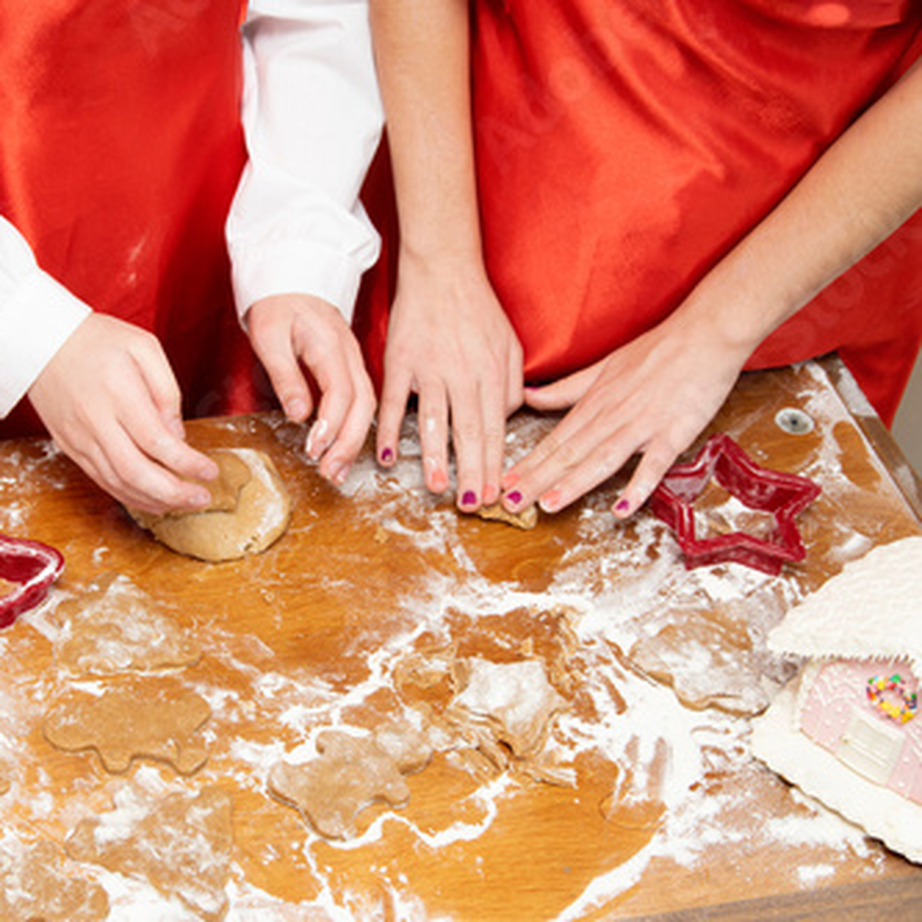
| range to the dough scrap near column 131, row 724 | 37.4 inches |
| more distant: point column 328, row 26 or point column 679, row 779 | point column 328, row 26 |
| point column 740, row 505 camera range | 42.4 inches |
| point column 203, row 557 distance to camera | 40.9 inches |
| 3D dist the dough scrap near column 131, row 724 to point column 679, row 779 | 10.5 inches |
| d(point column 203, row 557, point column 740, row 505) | 11.8 inches |
